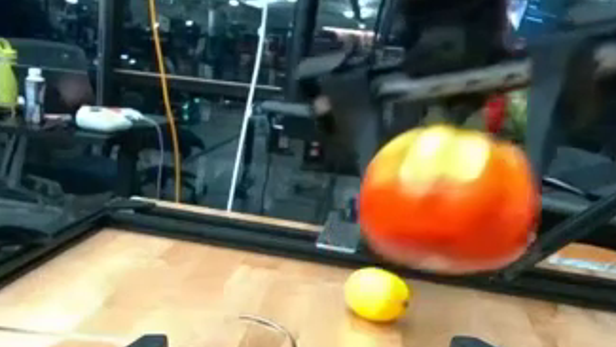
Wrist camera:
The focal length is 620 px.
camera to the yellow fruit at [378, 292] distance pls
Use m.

roughly 0.586 m

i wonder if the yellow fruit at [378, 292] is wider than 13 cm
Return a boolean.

false

